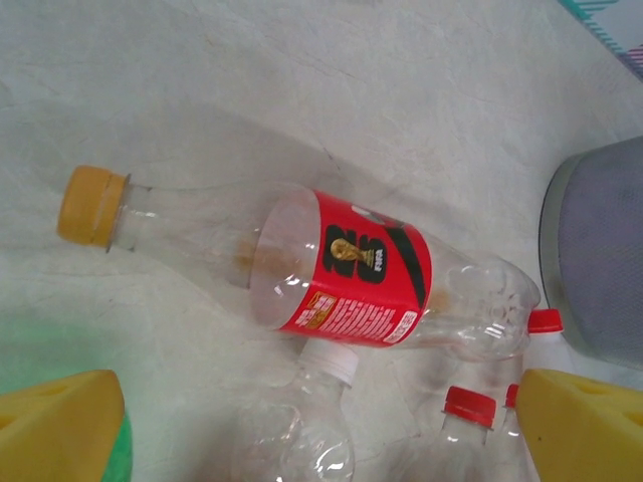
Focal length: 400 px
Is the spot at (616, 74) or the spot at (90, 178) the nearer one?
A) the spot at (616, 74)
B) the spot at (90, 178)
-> B
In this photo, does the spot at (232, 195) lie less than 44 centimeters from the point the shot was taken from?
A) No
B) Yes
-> B
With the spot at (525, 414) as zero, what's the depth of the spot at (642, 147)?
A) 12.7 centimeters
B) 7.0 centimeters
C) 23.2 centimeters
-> C
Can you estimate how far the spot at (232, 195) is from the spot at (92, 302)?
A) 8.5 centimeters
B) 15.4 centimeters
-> A
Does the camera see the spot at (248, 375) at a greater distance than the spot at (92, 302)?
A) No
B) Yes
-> B
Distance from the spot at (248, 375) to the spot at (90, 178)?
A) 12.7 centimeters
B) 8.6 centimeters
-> A
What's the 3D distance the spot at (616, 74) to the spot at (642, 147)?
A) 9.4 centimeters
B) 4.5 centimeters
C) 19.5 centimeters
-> C
